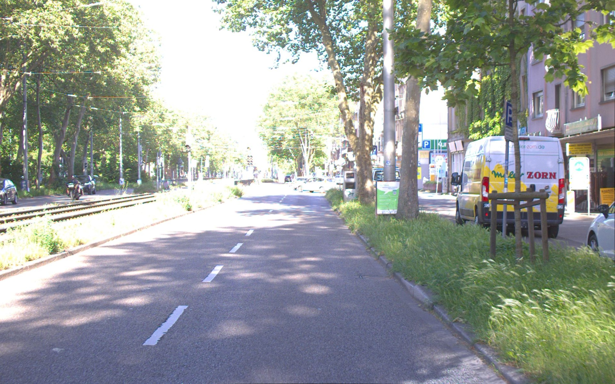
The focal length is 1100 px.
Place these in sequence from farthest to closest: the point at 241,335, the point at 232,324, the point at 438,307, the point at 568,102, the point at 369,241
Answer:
the point at 568,102, the point at 369,241, the point at 438,307, the point at 232,324, the point at 241,335

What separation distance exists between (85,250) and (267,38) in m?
24.4

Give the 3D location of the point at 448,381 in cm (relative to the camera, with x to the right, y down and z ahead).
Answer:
(106, 142, 808)

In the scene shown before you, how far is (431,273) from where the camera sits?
13833mm

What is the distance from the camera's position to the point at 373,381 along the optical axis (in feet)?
26.4

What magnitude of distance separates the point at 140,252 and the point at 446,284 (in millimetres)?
9502

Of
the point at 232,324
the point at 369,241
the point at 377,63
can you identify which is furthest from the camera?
the point at 377,63

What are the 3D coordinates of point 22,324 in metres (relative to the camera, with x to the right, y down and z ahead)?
(-2.79, 1.34, 10.84)

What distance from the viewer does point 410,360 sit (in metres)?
8.92

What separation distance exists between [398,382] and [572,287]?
3.84 m

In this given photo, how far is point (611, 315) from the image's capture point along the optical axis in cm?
931

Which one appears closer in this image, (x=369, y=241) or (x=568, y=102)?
(x=369, y=241)

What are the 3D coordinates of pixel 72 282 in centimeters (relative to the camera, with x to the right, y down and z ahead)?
(-321, 129, 1513)

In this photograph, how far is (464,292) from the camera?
11.6 metres

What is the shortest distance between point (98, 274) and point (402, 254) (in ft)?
16.7

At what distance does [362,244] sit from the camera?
2430 centimetres

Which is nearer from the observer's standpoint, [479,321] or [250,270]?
[479,321]

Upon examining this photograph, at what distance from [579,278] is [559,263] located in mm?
1256

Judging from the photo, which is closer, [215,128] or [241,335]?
[241,335]

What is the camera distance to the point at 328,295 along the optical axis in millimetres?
13731

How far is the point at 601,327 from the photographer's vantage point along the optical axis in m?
8.64

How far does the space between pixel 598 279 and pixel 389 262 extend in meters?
7.80

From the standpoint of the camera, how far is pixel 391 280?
52.9 feet
